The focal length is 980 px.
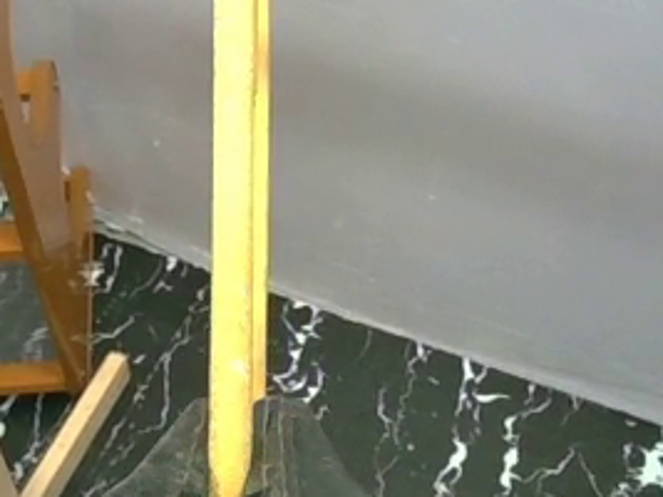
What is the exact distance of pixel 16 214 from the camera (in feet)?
1.62

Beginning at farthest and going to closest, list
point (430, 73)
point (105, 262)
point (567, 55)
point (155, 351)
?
point (105, 262) > point (155, 351) > point (430, 73) > point (567, 55)

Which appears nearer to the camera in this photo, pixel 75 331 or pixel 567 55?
pixel 567 55

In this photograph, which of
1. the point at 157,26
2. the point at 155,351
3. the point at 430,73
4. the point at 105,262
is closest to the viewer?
the point at 430,73

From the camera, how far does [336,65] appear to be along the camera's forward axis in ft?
1.86

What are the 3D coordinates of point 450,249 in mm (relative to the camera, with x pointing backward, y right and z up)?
(-631, 76, -1)

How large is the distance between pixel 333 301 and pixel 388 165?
5.49 inches

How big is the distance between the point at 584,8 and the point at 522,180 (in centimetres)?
11.5

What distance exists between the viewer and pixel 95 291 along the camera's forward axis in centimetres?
69.9

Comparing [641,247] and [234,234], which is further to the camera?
[641,247]

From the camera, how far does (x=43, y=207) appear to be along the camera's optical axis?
0.52m

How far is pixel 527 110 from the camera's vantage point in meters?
0.54

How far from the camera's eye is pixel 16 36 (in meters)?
0.65

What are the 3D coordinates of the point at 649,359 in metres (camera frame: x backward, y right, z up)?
(-0.631, 0.204, -0.071)

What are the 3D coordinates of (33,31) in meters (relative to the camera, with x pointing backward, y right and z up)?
(-0.644, -0.196, 0.143)

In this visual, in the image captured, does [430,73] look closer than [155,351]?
Yes

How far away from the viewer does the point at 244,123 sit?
0.444 ft

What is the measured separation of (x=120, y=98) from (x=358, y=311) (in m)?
0.22

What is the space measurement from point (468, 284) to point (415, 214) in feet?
0.20

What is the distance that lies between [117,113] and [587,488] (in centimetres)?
39.7

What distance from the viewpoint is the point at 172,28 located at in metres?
0.60

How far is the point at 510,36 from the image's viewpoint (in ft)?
1.69

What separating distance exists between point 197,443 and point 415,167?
48.8cm
